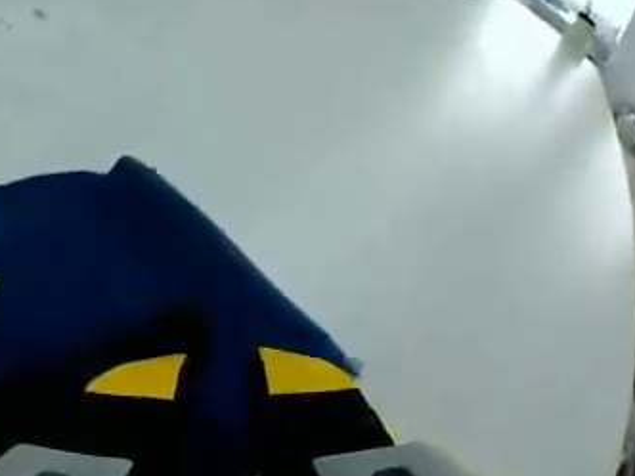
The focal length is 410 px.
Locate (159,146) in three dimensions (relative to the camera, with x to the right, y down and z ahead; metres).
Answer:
(-0.088, -0.051, 0.212)

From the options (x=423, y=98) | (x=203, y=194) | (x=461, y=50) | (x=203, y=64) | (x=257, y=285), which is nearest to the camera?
(x=257, y=285)

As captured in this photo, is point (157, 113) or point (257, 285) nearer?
point (257, 285)

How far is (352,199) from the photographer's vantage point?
247mm

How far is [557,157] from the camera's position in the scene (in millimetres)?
436

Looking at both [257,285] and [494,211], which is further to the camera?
[494,211]

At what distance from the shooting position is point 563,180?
1.324ft

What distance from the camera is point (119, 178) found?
161mm

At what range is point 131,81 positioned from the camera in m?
0.232

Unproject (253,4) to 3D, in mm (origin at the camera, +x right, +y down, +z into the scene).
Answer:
(-57, -236, 361)

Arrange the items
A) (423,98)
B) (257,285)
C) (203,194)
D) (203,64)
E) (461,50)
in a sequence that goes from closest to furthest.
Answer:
(257,285)
(203,194)
(203,64)
(423,98)
(461,50)

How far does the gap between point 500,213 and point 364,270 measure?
0.155 m

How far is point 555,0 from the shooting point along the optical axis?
2.566m

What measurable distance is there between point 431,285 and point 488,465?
0.112 metres

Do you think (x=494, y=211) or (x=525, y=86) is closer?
(x=494, y=211)

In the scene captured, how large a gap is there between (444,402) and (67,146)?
0.795ft

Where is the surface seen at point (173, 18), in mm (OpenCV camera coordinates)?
(-118, -188, 295)

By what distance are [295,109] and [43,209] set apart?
184 millimetres

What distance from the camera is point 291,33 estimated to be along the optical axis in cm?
34.8

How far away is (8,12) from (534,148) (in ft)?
1.803

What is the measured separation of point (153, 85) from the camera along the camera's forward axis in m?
0.237

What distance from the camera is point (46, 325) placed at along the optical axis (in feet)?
0.426

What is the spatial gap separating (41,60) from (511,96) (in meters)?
0.541
